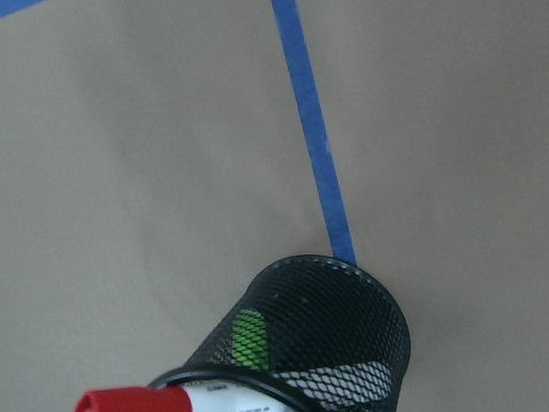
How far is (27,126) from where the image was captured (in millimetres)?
278

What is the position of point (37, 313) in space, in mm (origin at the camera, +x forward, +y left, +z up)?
(319, 142, -65)

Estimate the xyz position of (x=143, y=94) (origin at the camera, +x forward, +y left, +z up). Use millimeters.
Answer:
(249, 62, 53)

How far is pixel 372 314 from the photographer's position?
8.74 inches

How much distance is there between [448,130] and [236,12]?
0.10 metres

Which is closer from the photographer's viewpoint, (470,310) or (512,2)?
(512,2)

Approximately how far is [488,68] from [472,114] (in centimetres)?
1.8

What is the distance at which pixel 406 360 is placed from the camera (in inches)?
9.21

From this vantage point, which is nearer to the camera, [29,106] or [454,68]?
[454,68]

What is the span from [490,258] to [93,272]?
20.3cm

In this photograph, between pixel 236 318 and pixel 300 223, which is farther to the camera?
pixel 300 223

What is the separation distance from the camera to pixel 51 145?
0.907ft

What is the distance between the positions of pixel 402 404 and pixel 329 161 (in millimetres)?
120

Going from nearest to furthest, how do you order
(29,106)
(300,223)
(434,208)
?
(434,208), (300,223), (29,106)

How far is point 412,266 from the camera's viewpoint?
23.0 centimetres

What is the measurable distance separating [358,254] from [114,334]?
0.15 metres

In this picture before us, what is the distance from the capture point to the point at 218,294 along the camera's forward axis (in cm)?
27.0

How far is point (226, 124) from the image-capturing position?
0.784 ft

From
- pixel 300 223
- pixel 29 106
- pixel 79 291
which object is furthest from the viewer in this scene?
pixel 79 291

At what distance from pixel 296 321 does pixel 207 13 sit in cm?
13.4

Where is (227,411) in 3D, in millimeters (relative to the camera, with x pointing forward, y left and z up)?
(157, 14, -60)

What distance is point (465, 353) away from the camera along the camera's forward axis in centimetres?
23.4

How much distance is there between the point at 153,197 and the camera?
26.5 centimetres
